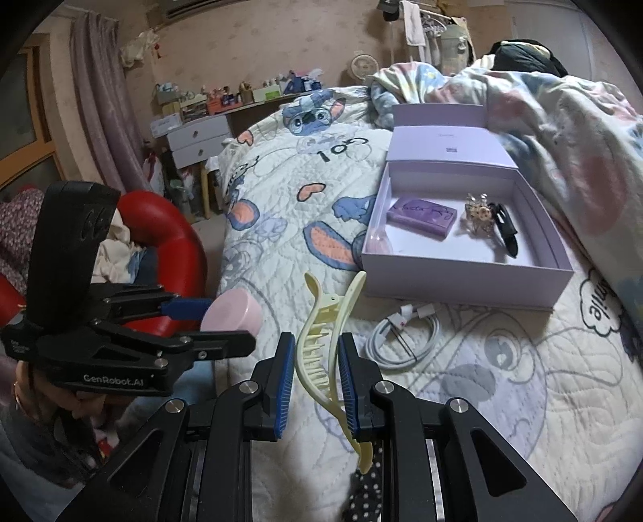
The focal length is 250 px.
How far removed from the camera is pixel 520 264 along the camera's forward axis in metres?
0.223

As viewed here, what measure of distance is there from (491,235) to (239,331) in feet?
1.027

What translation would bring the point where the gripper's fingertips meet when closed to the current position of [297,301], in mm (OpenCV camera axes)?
(-23, -7, 141)

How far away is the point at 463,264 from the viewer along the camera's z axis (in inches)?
7.37

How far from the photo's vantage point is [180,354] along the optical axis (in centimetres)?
11.6

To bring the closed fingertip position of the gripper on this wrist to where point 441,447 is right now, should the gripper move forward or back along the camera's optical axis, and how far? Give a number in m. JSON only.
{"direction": "back", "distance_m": 0.075}

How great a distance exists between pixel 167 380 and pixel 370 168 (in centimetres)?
48.1

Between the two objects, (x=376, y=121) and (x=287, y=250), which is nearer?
(x=287, y=250)

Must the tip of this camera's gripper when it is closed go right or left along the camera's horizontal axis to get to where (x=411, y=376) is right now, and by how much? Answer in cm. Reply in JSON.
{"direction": "right", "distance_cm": 8.0}

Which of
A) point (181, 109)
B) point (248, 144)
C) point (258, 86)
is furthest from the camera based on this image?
point (258, 86)

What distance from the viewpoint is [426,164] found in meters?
0.329

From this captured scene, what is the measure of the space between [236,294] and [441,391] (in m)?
0.184

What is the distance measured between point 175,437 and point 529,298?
0.282 metres

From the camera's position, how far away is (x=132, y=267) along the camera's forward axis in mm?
619

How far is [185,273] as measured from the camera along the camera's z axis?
0.704 m

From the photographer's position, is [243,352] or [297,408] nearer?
[243,352]

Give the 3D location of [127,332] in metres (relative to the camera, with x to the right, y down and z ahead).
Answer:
(-0.106, 0.033, 0.107)

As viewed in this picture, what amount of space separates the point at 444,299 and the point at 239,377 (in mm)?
214

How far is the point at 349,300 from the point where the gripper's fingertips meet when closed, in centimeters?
2.8

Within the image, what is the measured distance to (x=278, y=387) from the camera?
0.079 m

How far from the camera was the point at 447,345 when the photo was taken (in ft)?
0.649

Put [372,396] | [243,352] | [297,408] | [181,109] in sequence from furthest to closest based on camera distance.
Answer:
[181,109] > [297,408] > [243,352] > [372,396]

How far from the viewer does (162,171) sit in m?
1.336

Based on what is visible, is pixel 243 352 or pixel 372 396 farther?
pixel 243 352

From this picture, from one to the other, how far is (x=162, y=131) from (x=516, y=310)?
1.791 m

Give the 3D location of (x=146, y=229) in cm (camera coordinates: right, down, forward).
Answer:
(-59.2, -15.7, 70.5)

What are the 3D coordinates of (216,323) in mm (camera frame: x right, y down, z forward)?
(-72, 35, 166)
